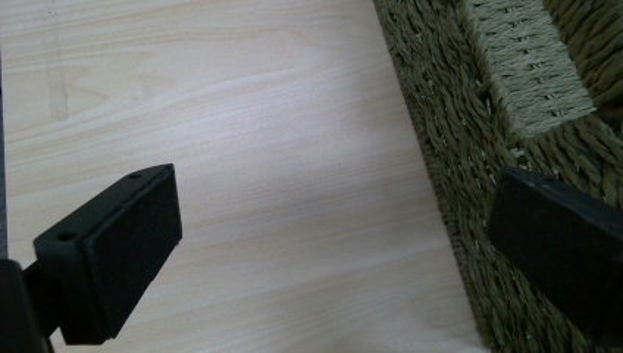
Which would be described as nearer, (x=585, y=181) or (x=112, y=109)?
(x=585, y=181)

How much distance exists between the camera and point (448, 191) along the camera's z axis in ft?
0.555

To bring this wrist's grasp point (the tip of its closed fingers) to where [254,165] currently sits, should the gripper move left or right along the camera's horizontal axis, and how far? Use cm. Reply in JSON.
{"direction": "left", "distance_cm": 4.3}

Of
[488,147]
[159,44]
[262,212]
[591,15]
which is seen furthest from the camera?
[159,44]

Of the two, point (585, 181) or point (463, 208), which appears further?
point (463, 208)

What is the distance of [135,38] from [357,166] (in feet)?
0.526

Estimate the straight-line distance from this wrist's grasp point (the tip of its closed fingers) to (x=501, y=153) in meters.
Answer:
0.067

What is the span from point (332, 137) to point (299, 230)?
5.8 cm

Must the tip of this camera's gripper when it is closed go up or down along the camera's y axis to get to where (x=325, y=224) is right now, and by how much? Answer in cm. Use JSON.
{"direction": "down", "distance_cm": 2.5}

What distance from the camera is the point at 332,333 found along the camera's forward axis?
16.6 cm

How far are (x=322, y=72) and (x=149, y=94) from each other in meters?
0.106

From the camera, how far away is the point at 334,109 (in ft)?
0.634

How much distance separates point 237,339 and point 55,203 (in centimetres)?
12.6

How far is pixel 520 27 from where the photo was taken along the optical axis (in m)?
0.200

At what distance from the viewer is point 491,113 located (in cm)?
12.5

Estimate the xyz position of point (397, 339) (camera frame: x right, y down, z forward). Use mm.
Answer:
(45, 85, 166)

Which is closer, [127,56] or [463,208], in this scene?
[463,208]

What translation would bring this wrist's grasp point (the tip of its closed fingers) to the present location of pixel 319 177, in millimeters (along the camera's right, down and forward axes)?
(-5, -2, 72)

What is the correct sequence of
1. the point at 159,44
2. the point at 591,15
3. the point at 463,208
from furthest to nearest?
the point at 159,44
the point at 463,208
the point at 591,15

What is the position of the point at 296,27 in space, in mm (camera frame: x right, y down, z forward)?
(-10, -96, 205)

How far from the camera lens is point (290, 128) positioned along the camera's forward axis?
0.189 metres

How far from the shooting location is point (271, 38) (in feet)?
0.663

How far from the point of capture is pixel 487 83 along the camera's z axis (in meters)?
0.125

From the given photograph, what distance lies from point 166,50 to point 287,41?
7.6cm

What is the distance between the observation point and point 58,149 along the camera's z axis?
18.3cm

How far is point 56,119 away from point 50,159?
0.080ft

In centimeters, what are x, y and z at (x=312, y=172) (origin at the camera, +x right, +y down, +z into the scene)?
(0.0, -0.2, 18.4)
